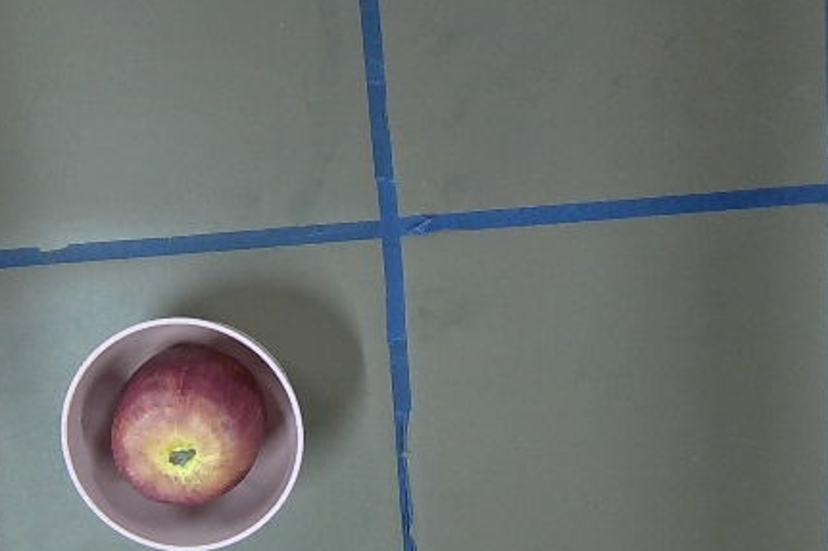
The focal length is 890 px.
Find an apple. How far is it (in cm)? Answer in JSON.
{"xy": [189, 407], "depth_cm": 43.1}
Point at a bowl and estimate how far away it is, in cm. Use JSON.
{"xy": [168, 527], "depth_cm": 46.2}
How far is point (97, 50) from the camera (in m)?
0.462
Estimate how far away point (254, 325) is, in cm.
48.4
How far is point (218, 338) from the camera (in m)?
0.478
